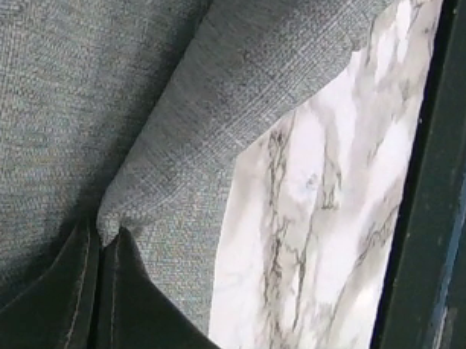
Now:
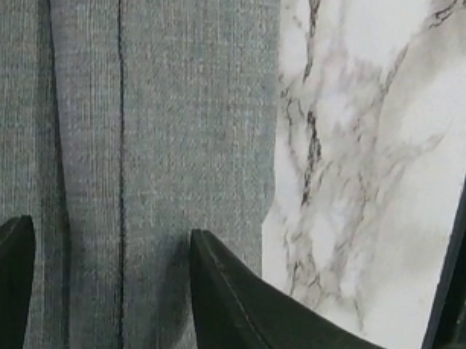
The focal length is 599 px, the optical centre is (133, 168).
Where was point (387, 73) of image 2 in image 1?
[334, 307]
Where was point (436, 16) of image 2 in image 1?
[359, 258]
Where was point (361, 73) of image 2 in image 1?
[321, 312]
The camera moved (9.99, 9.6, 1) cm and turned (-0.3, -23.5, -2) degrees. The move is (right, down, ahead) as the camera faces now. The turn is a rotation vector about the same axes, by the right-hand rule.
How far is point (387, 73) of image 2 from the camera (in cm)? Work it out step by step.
Same point in image 1: (334, 307)
Lens distortion: small
Corrected for the turn = (334, 307) rotated by (0.3, 23.5, 2) degrees = (665, 355)
Shift in y = 355 - 73 = 282 px
Pixels from centre = 355 - 168 = 187 px
Depth = (focal length · move down - pixels from centre · move ahead) / shift = (599 · 9.6 - 187 · 1) / 282 = (5750.4 - 187) / 282 = 5563.4 / 282 = 19.7 cm
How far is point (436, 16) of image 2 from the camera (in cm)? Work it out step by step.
Same point in image 1: (359, 258)
Lens distortion: small
Corrected for the turn = (359, 258) rotated by (0.3, 23.5, 2) degrees = (709, 297)
Shift in y = 297 - 16 = 281 px
Pixels from centre = 297 - 168 = 129 px
Depth = (focal length · move down - pixels from centre · move ahead) / shift = (599 · 9.6 - 129 · 1) / 281 = (5750.4 - 129) / 281 = 5621.4 / 281 = 20.0 cm
